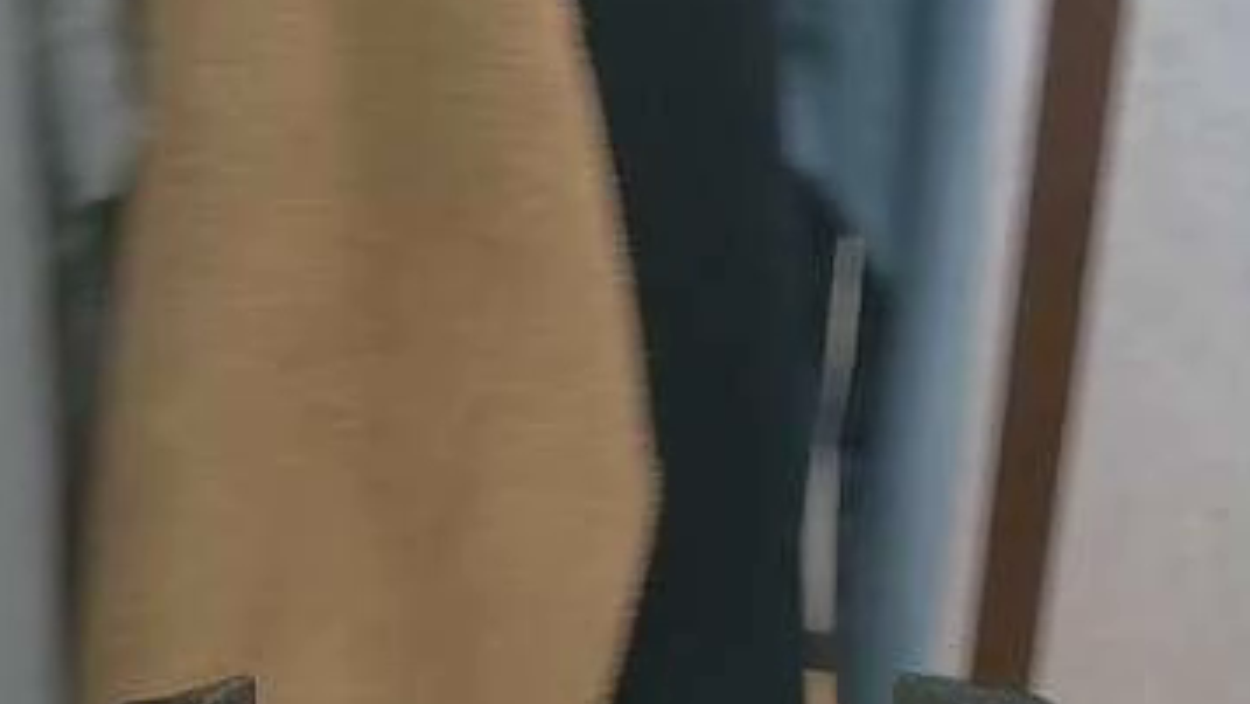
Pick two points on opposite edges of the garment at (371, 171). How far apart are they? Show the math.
True size ≈ 11.5 cm
Edges: (140, 172), (605, 170)
Size in the image = √((605 - 140)² + (172 - 170)²) = 465 px
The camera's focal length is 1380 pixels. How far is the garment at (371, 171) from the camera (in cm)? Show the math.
Depth = focal length · true size / size in the image = 1380 · 11.5 / 465 = 34.1 cm
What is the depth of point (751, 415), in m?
0.430
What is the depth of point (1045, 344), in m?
0.838
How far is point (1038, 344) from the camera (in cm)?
83.3
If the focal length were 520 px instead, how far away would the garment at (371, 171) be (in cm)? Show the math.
Depth = focal length · true size / size in the image = 520 · 11.5 / 465 = 12.9 cm
